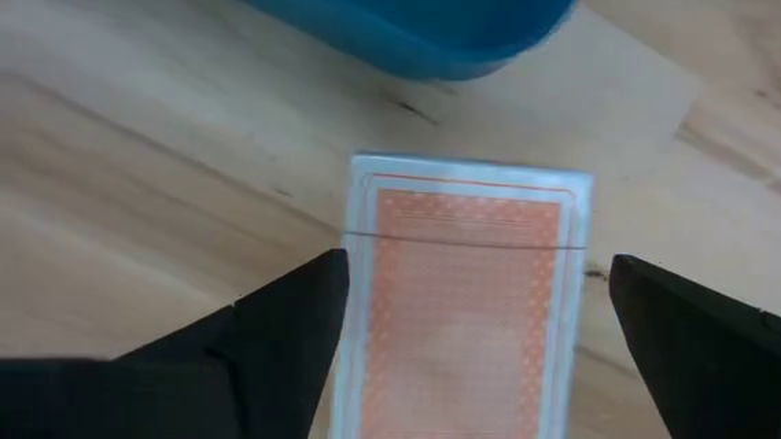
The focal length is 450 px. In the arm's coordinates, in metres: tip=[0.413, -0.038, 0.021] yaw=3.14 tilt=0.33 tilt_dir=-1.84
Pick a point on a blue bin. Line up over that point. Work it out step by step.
Blue bin: at (431, 8)
Where the gripper would land: (475, 259)
Offset right in the image ≈ -0.010 m
Offset up in the image ≈ 0.073 m
Image right, in the arm's axes = (cos(yaw), sin(yaw)) = (cos(3.14), sin(3.14)) = (-1.000, 0.002)
Image up, in the arm's axes = (-sin(yaw), cos(yaw)) = (-0.002, -1.000)
Move = offset right × image right + offset up × image up = -0.010 × (-1.000, 0.002) + 0.073 × (-0.002, -1.000) = (0.010, -0.073) m
New position = tip + move = (0.413, -0.038) + (0.010, -0.073) = (0.423, -0.111) m
Distance to move = √(0.010² + (-0.073)²) = 0.074 m
Lined up to begin with (within 0.02 m)? 0.074 ≥ 0.02, so no
